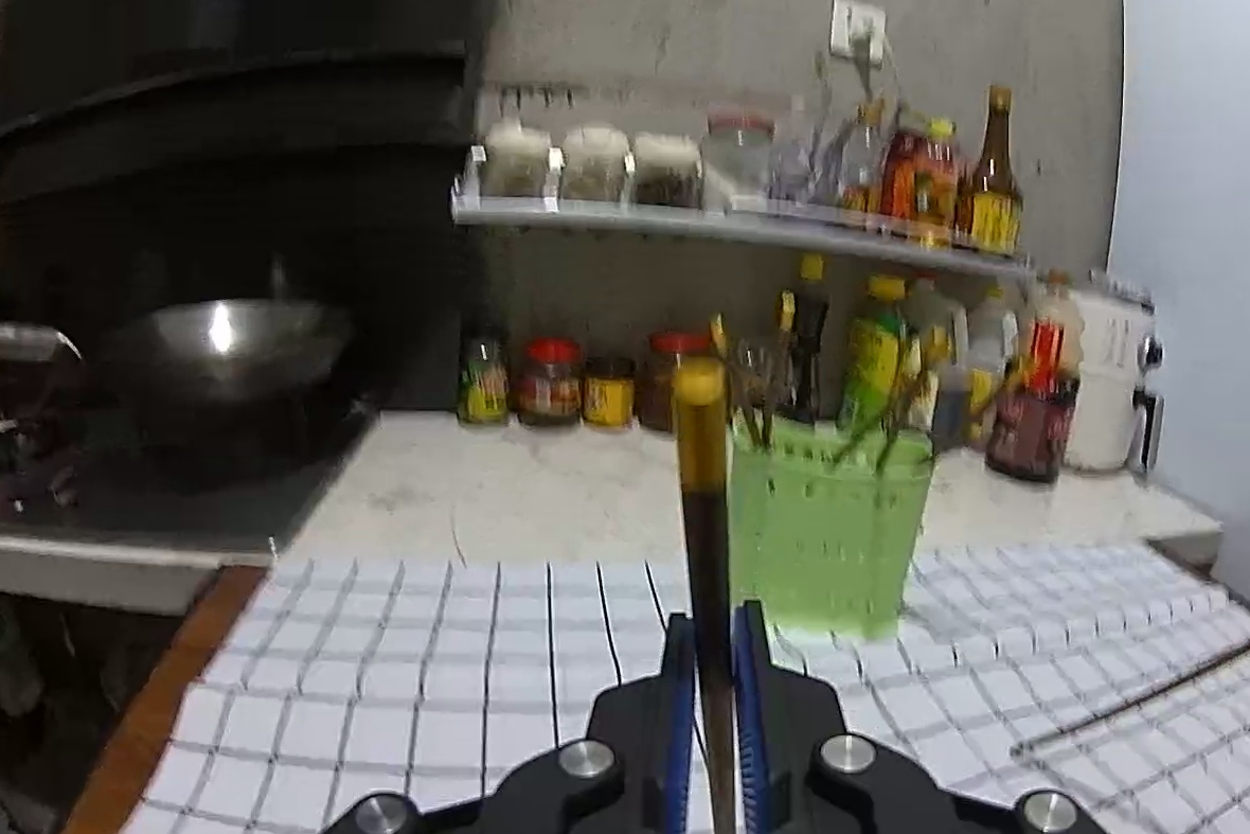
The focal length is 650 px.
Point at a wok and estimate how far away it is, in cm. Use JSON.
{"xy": [270, 360], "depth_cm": 53.5}
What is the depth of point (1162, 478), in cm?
89.0
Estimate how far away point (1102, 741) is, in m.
0.34
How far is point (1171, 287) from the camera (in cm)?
84.9
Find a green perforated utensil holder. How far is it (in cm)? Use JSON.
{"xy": [823, 537], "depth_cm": 43.2}
